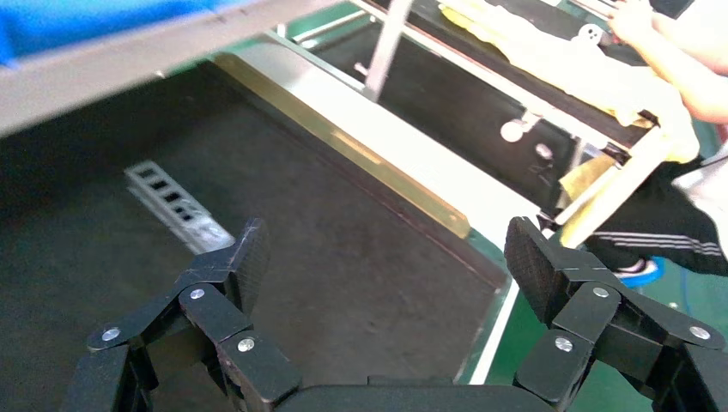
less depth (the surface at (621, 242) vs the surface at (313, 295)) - the surface at (313, 295)
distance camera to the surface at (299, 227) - 39.7 centimeters
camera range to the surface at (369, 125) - 57.2 centimeters
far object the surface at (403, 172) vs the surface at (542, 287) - the surface at (403, 172)
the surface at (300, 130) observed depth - 49.2 centimeters
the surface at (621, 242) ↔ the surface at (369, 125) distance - 80.2 centimeters
